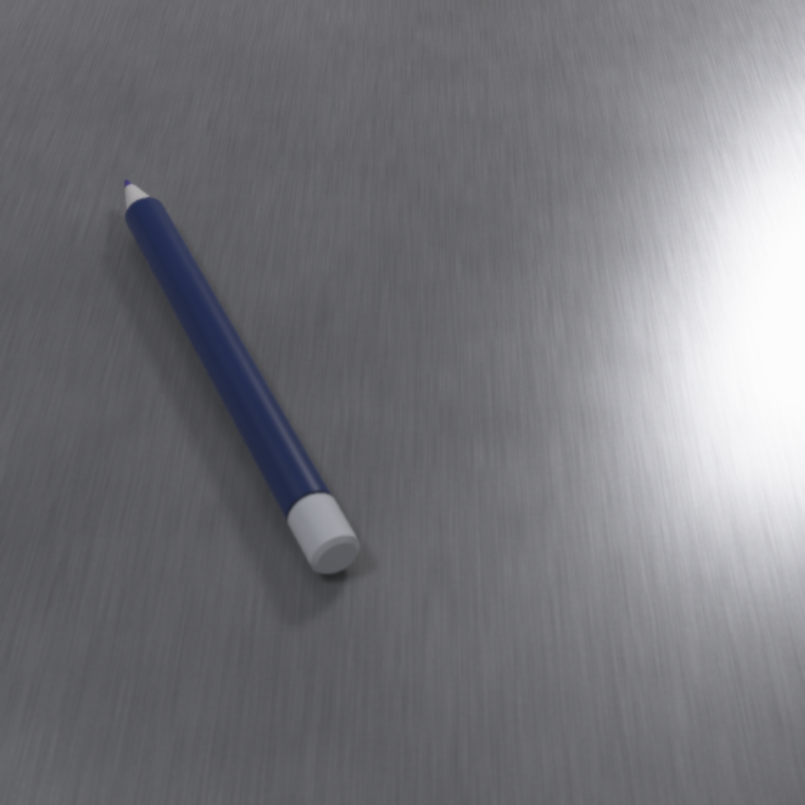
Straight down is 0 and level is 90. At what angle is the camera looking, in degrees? 45
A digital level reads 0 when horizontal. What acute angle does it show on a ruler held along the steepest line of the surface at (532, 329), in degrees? 0
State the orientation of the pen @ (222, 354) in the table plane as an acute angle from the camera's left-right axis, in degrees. 64
